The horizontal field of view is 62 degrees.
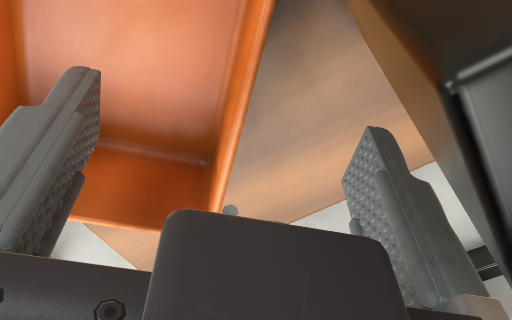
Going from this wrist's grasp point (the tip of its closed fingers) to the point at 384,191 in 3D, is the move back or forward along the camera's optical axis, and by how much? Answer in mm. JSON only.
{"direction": "back", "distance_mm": 29}

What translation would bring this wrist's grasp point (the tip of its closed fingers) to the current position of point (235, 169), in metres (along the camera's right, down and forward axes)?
(-0.002, 0.016, 0.071)

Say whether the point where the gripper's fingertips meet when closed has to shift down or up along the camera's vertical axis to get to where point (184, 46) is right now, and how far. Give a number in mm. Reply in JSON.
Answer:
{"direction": "up", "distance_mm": 38}

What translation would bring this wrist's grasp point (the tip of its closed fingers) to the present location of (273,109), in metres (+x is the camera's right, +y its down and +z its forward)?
(0.017, -0.014, 0.049)

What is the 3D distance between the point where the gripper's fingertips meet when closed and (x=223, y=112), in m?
0.043

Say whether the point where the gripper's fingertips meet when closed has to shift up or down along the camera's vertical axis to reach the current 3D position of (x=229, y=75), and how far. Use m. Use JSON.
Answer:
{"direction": "up", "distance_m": 0.027}

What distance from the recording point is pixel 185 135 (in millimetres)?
210

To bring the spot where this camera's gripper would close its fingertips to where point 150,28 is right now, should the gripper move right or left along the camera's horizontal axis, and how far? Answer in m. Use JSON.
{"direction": "left", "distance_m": 0.036}

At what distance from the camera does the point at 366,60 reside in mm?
192

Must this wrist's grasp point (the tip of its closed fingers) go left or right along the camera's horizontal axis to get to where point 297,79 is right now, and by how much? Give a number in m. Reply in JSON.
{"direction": "right", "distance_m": 0.028}

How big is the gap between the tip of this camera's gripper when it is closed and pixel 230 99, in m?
0.026

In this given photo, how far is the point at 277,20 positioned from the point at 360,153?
6.8cm

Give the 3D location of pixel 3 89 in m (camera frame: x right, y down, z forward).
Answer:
(-0.104, -0.029, 0.175)

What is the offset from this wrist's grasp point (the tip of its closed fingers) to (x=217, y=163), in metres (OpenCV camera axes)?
(-0.008, 0.012, 0.028)

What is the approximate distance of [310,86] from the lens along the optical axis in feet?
0.655

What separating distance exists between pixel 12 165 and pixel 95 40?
0.328ft

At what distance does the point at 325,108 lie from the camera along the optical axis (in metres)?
0.207

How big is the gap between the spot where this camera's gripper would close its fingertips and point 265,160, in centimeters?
7.0

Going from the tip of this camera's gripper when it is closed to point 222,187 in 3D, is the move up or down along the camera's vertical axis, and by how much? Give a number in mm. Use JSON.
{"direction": "down", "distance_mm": 21}

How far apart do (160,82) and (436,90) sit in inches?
6.15
